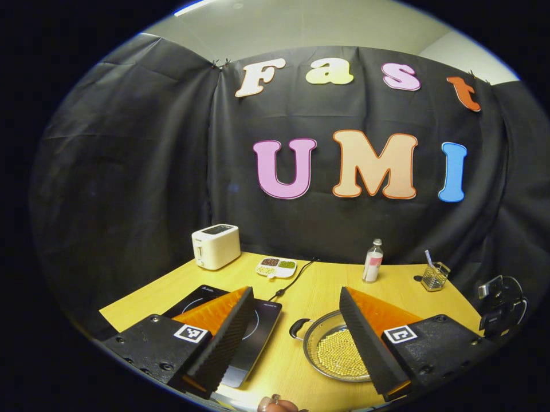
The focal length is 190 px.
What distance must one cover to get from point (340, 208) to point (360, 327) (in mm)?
682

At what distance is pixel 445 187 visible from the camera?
0.512 m

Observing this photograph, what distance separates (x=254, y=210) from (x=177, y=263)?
1.666 feet

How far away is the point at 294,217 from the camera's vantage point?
83.3cm

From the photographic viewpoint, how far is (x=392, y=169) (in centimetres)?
58.9

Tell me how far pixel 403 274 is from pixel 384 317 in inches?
27.03

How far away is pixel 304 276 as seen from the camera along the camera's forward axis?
64.9 cm

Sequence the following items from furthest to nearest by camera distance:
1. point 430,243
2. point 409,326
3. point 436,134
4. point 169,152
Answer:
point 169,152 → point 430,243 → point 436,134 → point 409,326

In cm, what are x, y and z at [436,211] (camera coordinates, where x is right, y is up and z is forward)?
(67.1, -2.1, 54.9)

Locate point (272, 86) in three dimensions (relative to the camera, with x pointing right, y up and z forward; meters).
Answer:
(-0.039, 0.700, 0.760)

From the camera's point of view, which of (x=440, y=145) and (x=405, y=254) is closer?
(x=440, y=145)

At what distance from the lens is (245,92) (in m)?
0.823

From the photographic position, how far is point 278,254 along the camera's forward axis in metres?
0.906

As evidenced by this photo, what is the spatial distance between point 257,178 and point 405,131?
712mm

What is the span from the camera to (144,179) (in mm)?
631

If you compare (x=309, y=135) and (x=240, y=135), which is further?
(x=240, y=135)

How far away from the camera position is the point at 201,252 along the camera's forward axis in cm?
66.0
